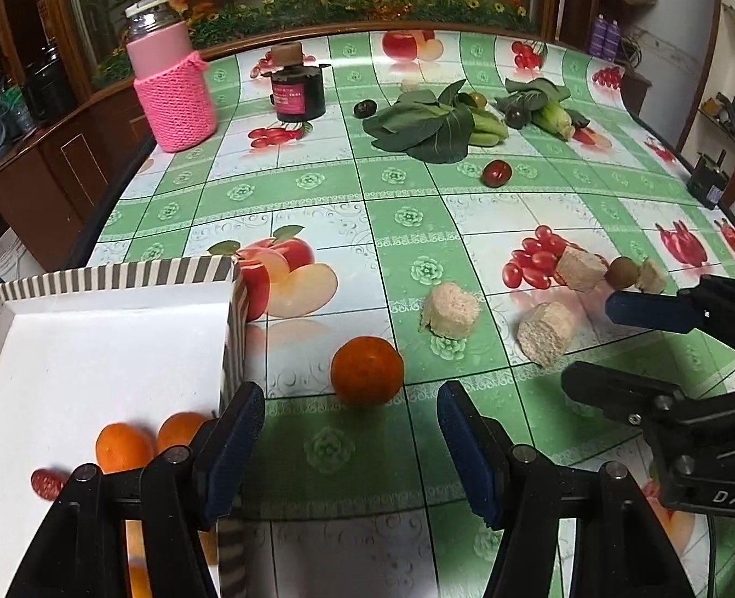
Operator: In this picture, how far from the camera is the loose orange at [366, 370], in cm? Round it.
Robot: 14 centimetres
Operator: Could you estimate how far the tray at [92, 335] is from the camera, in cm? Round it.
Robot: 16 centimetres
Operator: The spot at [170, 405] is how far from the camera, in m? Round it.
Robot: 0.15 metres
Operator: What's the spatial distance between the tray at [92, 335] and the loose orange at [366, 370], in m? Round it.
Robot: 0.18 metres
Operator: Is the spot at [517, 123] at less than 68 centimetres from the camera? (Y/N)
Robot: Y
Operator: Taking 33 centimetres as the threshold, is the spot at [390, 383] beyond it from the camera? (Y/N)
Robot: N
